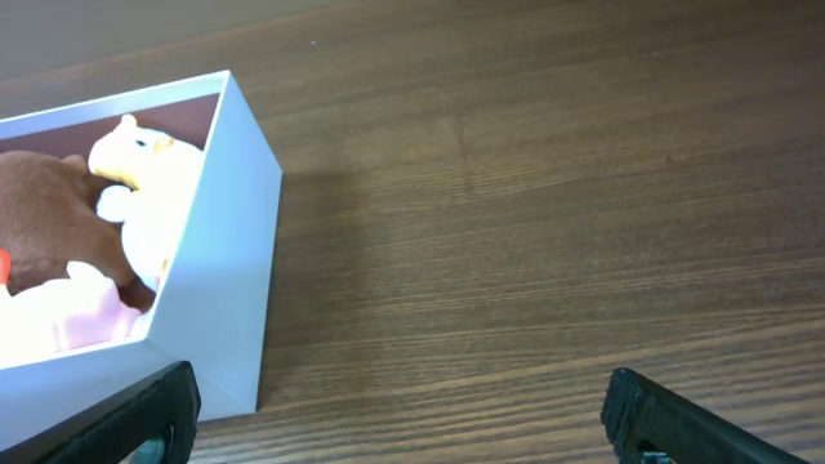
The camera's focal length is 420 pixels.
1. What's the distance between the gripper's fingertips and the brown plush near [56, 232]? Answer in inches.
I estimate 9.9 in.
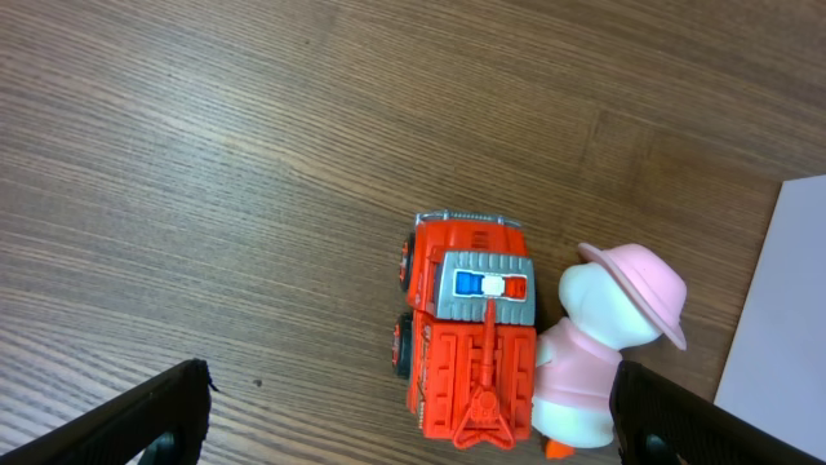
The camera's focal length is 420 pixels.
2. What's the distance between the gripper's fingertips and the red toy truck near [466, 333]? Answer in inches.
I estimate 3.0 in.
